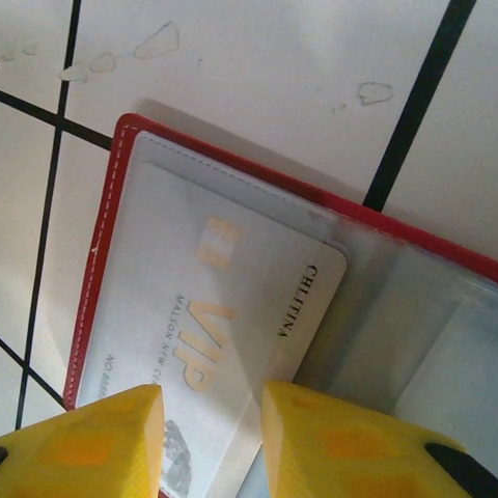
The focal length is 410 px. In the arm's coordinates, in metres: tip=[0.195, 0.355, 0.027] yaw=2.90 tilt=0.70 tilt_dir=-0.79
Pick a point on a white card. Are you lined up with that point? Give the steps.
White card: at (212, 311)
Going straight down, the gripper lands at: (222, 396)
Gap right in the image ≈ -0.002 m
Gap up in the image ≈ 0.020 m
Image right, in the arm's axes = (cos(yaw), sin(yaw)) = (cos(2.90), sin(2.90)) = (-0.971, 0.239)
Image up, in the arm's axes = (-sin(yaw), cos(yaw)) = (-0.239, -0.971)
Move = gap right × image right + gap up × image up = -0.002 × (-0.971, 0.239) + 0.020 × (-0.239, -0.971) = (-0.003, -0.020) m
Target = tip + move = (0.195, 0.355) + (-0.003, -0.020) = (0.192, 0.335) m
Distance to move = √((-0.003)² + (-0.020)²) = 0.02022 m
Lined up (within 0.02 m)? 0.02022 ≥ 0.02, so no
